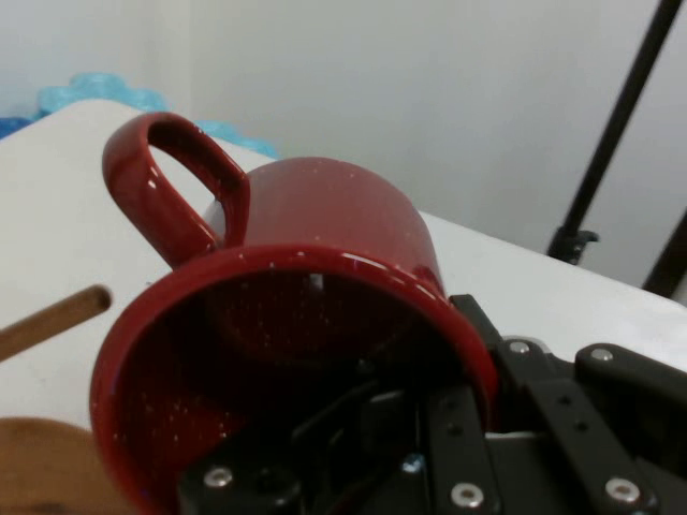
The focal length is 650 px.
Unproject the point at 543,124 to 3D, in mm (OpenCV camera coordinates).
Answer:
(271, -180, 889)

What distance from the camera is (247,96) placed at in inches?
40.77

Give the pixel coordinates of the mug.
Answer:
(291, 354)

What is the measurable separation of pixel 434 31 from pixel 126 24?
409 millimetres

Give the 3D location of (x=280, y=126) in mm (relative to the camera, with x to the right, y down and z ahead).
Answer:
(-102, -211, 1045)

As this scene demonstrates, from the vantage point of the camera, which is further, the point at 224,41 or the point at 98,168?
the point at 224,41

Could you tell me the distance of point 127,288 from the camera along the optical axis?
1.470 feet

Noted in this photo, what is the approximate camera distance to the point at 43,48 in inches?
29.16

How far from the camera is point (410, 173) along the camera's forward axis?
3.309 feet

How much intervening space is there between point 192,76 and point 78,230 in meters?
0.636

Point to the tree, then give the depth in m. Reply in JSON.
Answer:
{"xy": [54, 321], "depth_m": 0.206}

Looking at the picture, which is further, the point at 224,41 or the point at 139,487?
the point at 224,41

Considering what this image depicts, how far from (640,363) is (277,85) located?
92.3cm

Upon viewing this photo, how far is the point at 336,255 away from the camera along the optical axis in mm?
128

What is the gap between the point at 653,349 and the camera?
18.91 inches

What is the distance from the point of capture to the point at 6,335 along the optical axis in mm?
208

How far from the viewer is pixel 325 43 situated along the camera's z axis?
934mm

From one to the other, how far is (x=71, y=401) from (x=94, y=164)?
24.6 cm

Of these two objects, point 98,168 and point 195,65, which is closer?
point 98,168
